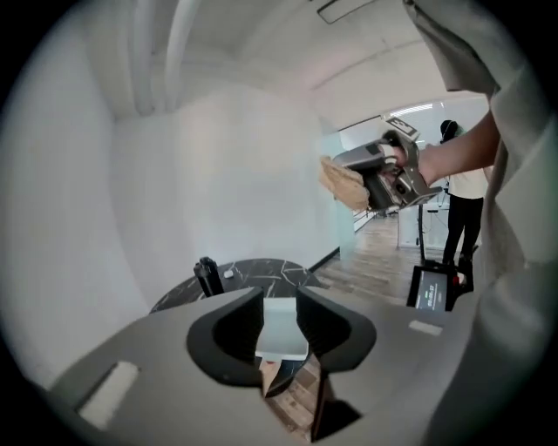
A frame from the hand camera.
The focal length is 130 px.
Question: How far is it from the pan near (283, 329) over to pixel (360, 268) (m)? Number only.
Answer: 1.68

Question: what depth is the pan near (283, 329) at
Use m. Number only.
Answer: 0.32

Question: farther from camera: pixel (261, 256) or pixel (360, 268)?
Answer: pixel (360, 268)

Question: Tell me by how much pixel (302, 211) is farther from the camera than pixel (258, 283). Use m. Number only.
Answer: 1.01

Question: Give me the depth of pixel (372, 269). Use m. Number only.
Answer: 1.45

